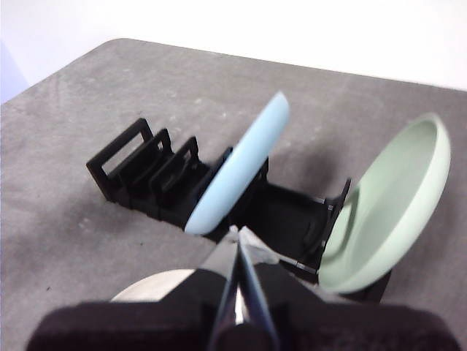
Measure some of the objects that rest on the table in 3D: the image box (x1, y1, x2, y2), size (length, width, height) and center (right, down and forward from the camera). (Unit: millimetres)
- white plate: [185, 92, 289, 235]; [141, 36, 185]; [16, 26, 358] mm

